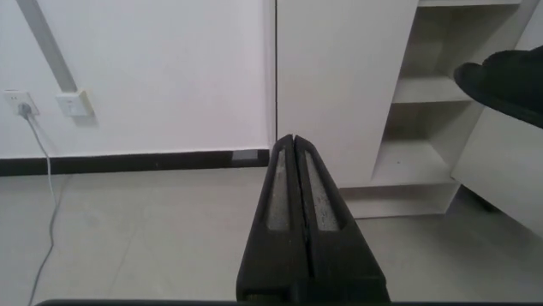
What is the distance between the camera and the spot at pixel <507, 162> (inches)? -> It's 22.6 in away.
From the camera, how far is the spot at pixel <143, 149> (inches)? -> Maybe 34.4 in.
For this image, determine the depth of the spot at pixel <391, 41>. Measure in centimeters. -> I'd say 49.9 cm.
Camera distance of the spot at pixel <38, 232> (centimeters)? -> Looks like 73.4 cm.
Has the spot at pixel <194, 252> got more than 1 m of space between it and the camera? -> no
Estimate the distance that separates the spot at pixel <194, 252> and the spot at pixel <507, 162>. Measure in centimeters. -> Close to 73.8 cm.
